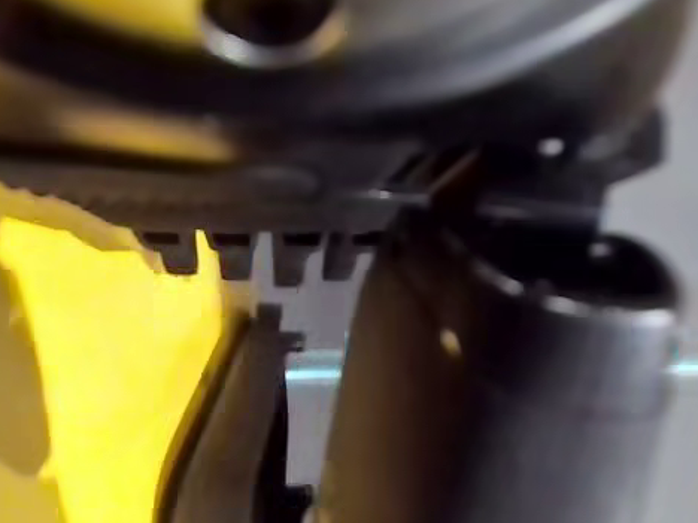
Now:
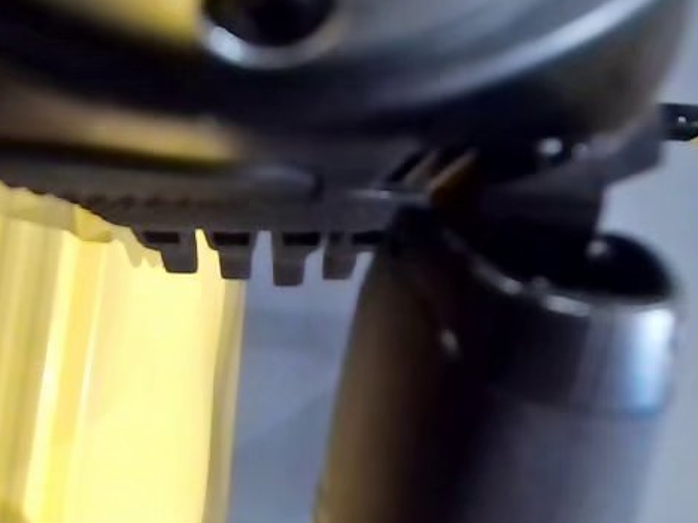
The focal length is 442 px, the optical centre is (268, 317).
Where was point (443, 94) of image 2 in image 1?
on the gripper
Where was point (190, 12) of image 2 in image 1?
moved
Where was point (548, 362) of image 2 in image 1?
on the gripper
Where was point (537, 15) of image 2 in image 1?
moved
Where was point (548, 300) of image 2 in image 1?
on the gripper
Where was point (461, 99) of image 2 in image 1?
on the gripper
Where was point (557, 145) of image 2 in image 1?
on the gripper
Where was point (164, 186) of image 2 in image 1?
on the gripper
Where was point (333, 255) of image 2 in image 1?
on the gripper
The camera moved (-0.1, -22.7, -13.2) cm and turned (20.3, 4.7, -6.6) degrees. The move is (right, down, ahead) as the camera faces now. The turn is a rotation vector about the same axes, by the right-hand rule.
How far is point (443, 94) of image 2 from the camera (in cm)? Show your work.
Match in image 1: it moves with the camera, so can't triangulate
Depth ≈ 4.2 cm
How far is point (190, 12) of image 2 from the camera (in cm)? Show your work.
Match in image 1: it moved, so can't triangulate
Depth ≈ 3.9 cm
